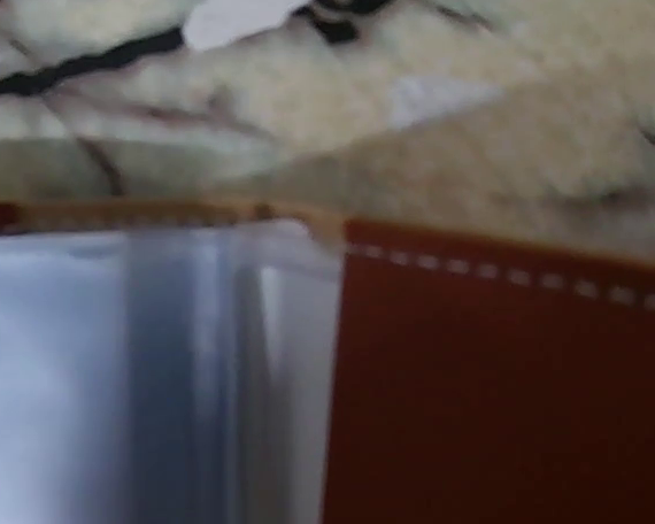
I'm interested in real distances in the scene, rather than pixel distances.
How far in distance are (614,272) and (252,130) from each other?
44 millimetres

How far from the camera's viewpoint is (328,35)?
83 millimetres

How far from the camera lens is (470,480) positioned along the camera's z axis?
85mm

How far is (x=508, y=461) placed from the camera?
84 millimetres

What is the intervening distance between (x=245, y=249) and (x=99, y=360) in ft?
0.07

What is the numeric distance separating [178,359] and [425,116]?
0.04 metres

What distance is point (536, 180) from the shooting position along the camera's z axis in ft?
0.27

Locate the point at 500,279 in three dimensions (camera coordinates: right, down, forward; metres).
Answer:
(0.019, 0.002, 0.082)

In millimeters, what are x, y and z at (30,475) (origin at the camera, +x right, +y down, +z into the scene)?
(-35, 26, 87)

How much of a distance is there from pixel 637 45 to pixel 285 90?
42mm

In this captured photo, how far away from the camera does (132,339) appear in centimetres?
8.3

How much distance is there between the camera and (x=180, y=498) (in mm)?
89

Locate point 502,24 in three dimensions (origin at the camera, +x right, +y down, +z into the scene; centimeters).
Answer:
(2.1, -2.5, 8.1)

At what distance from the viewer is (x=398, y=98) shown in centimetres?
8.3

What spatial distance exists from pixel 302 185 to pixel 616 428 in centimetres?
4.6

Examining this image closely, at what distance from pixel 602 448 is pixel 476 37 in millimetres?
47

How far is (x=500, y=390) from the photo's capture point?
83mm

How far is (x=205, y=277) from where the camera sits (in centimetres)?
8.6
